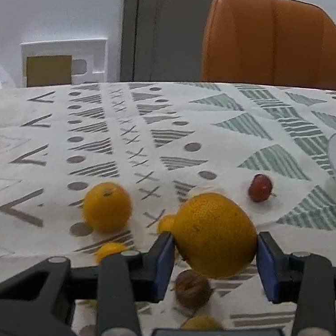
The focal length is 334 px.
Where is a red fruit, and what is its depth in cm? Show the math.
Position in the image: (260, 187)
Edges: (254, 202), (267, 175)
Apparent span = √((267 − 254)² + (202 − 175)²) = 30 px
Real span ≈ 2.7 cm
Depth = focal length × real span / apparent span = 334 × 2.7 / 30 = 30.1 cm
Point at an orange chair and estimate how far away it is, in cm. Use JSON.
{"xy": [277, 41], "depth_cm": 84.9}
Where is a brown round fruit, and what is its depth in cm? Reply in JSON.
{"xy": [192, 289], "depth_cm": 19.4}
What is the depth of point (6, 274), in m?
0.189
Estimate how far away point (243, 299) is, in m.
0.212
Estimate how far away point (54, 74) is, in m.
1.491
